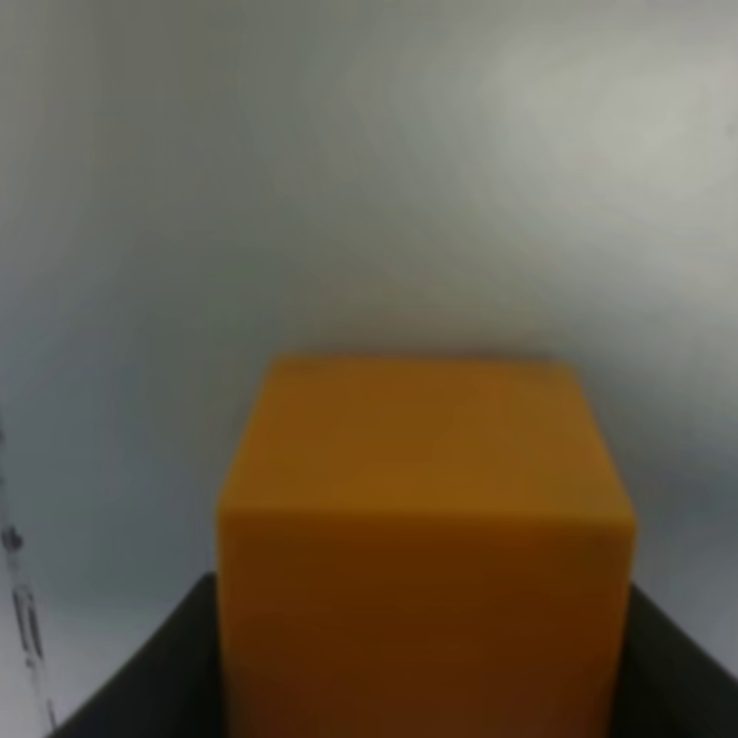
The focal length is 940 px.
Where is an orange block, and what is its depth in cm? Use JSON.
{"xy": [423, 544], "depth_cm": 8.9}
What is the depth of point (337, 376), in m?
0.12
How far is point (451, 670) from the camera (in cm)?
9.7
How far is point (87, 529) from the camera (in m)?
0.14
